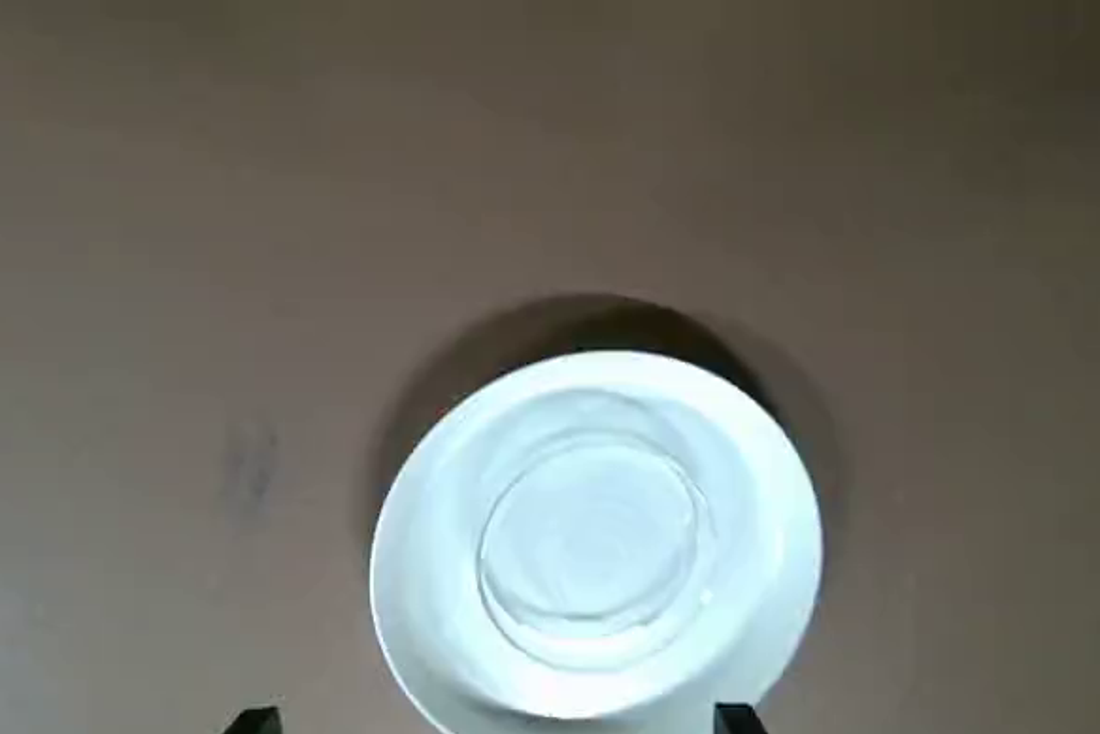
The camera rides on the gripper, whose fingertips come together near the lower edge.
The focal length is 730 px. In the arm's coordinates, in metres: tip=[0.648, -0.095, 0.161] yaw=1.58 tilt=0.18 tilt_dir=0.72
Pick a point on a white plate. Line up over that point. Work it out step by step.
White plate: pixel (599, 555)
Where the gripper would land: (481, 503)
Gap right in the image ≈ 0.049 m
Gap up in the image ≈ -0.026 m
Image right, in the arm's axes = (cos(yaw), sin(yaw)) = (cos(1.58), sin(1.58)) = (-0.009, 1.000)
Image up, in the arm's axes = (-sin(yaw), cos(yaw)) = (-1.000, -0.009)
Move = gap right × image right + gap up × image up = 0.049 × (-0.009, 1.000) + (-0.026) × (-1.000, -0.009) = (0.026, 0.049) m
Target = tip + move = (0.648, -0.095) + (0.026, 0.049) = (0.674, -0.046) m
Distance to move = √(0.026² + 0.049²) = 0.055 m
Lined up before the move (within 0.02 m)? 0.055 ≥ 0.02, so no
